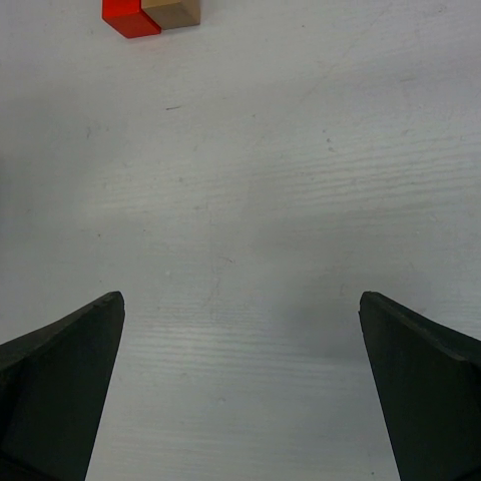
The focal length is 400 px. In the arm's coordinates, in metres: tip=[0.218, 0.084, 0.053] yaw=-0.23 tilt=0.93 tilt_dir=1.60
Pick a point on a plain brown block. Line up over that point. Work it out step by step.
Plain brown block: at (171, 15)
Where the gripper would land: (286, 280)
Gap right in the picture ≈ -0.063 m
Gap up in the picture ≈ 0.149 m
Picture right, in the arm's axes = (cos(yaw), sin(yaw)) = (cos(-0.23), sin(-0.23)) = (0.974, -0.228)
Picture up, in the arm's axes = (-sin(yaw), cos(yaw)) = (0.228, 0.974)
Move = gap right × picture right + gap up × picture up = -0.063 × (0.974, -0.228) + 0.149 × (0.228, 0.974) = (-0.027, 0.159) m
Target = tip + move = (0.218, 0.084) + (-0.027, 0.159) = (0.191, 0.243) m
Length of the move = √((-0.027)² + 0.159²) = 0.161 m
Lined up before moving (within 0.02 m)? 0.161 ≥ 0.02, so no
